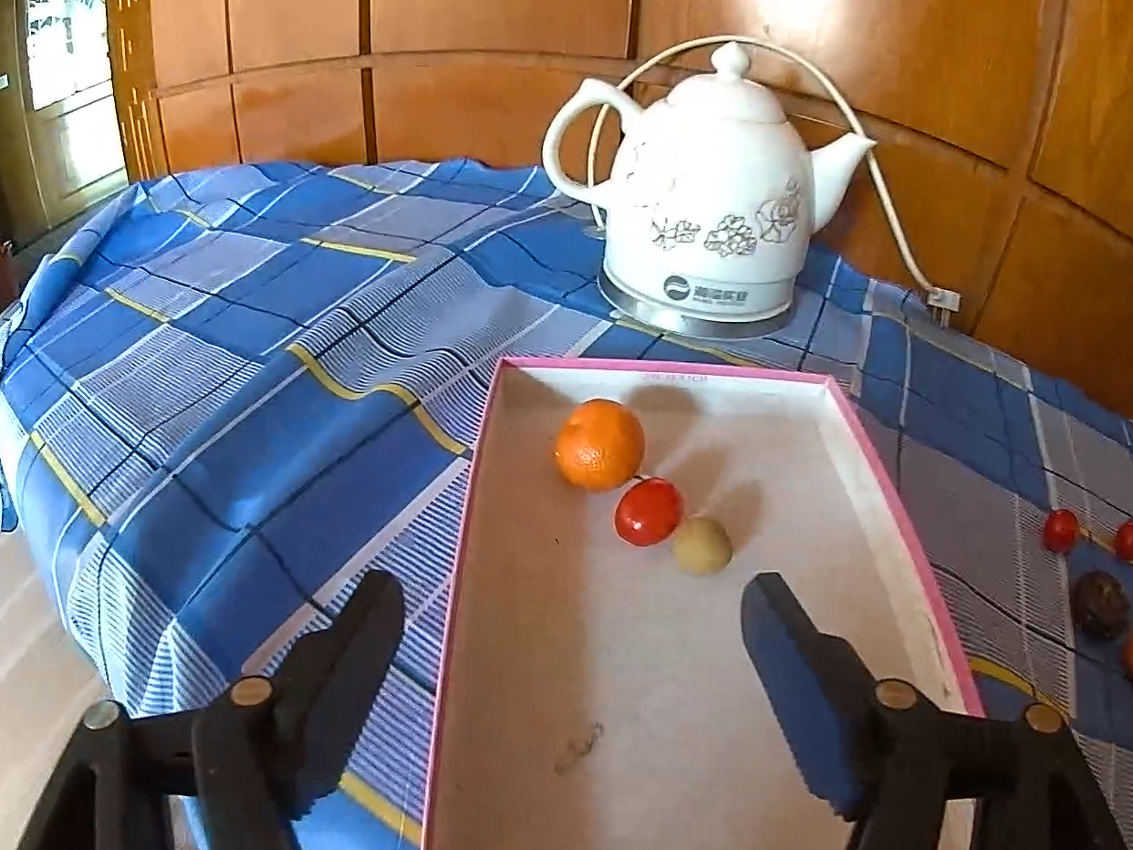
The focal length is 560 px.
| the small red tomato at (649, 510) width | 2.6 centimeters |
| the small tan round fruit at (700, 543) breadth | 2.3 centimeters |
| true width of the orange fruit at (598, 452) | 3.8 centimeters |
| distance camera to the small red tomato at (649, 510) | 23.0 centimeters |
